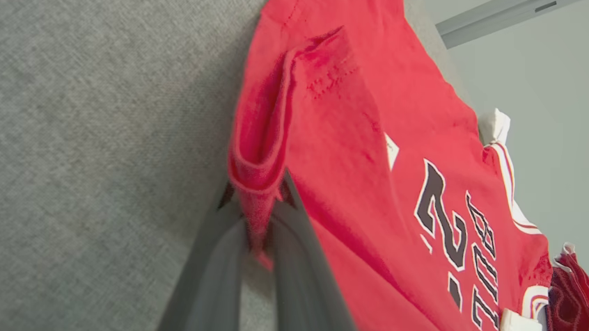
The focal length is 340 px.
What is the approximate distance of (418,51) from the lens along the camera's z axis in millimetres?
257

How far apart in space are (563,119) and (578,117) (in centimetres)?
2.7

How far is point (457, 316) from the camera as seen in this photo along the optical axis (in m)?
0.203

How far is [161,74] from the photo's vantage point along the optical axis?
0.103 metres

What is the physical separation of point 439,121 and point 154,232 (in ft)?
0.758

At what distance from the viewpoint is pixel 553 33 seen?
2.297ft

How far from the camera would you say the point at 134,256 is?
94 mm

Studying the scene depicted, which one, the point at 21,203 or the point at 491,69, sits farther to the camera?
the point at 491,69

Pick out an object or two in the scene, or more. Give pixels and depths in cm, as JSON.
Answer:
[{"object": "garment", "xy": [358, 129], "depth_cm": 15.6}]

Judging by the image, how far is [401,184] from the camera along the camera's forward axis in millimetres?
199

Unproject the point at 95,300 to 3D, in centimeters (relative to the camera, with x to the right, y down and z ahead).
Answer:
(-5.2, 3.6, 8.6)

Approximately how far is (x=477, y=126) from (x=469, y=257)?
6.08 inches

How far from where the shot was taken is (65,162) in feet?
0.269

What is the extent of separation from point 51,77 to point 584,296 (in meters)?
0.643

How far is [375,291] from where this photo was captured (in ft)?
0.475

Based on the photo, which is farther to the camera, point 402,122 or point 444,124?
point 444,124

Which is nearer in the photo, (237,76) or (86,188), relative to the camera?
(86,188)

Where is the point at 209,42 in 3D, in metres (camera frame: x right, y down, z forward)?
(-0.031, -0.046, 0.118)
